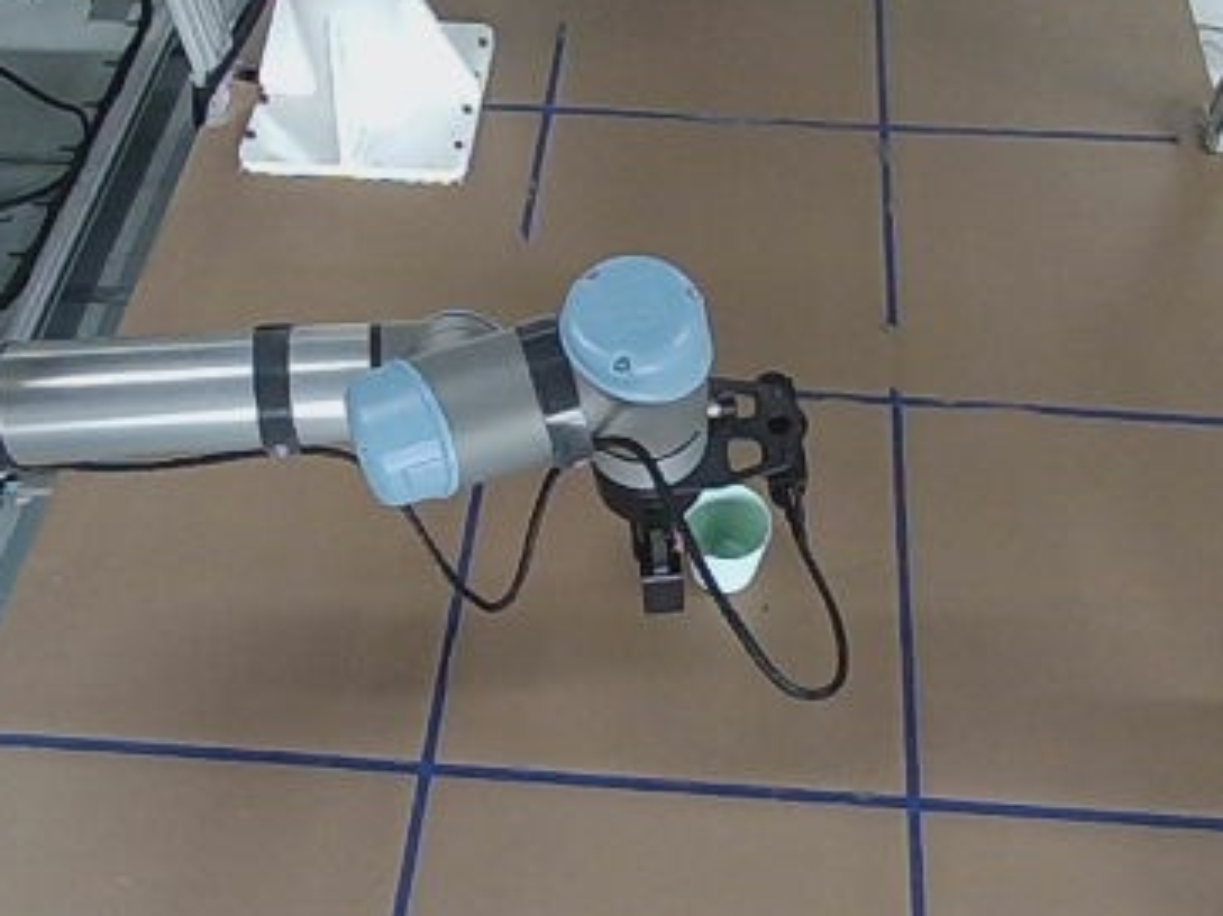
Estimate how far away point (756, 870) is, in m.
0.98
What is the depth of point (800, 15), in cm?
158.8
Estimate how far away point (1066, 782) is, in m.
1.02
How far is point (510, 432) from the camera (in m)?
0.64
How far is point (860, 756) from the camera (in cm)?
103.0
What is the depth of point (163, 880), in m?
0.97
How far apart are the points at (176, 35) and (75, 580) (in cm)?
64.1
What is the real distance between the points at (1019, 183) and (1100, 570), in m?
0.50
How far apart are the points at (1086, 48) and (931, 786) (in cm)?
98.5
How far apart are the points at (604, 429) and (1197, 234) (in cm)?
96.8
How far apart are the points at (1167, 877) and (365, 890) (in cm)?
62.9
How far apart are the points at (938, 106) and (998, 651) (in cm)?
70.9
